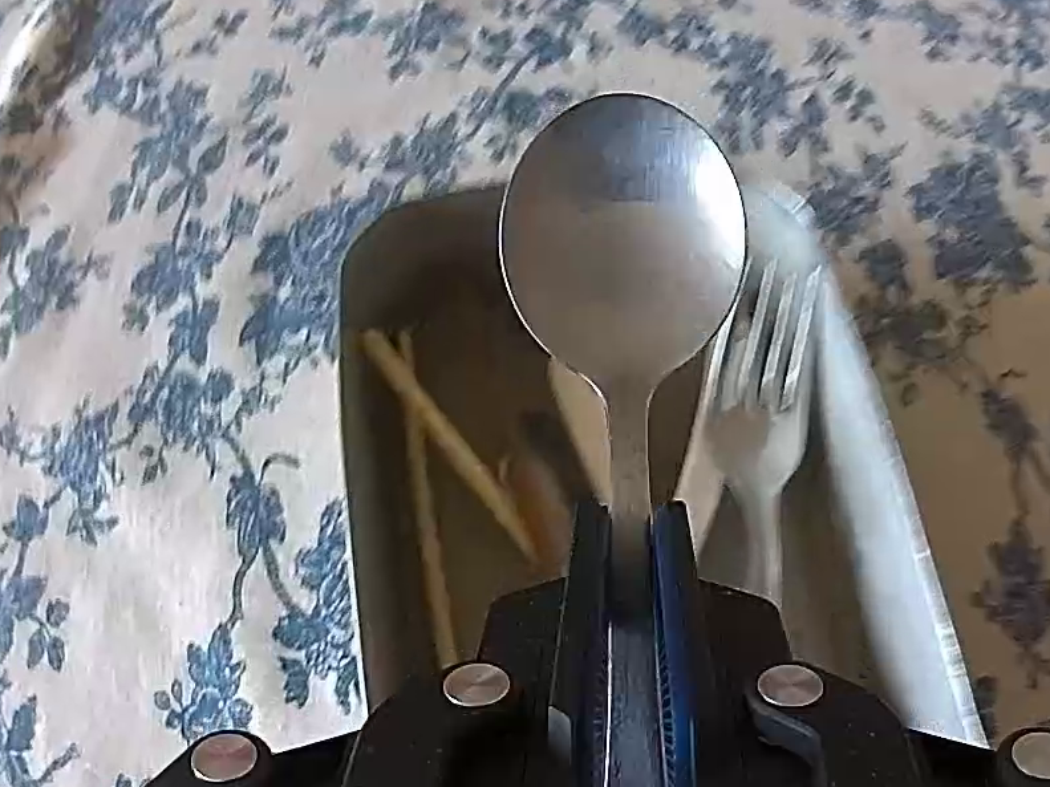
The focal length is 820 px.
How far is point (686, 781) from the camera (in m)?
0.069
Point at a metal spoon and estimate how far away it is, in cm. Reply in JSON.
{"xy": [621, 214], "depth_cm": 14.3}
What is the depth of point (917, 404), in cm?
24.8
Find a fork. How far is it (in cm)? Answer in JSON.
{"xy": [754, 412], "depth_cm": 21.0}
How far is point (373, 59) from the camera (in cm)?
30.7
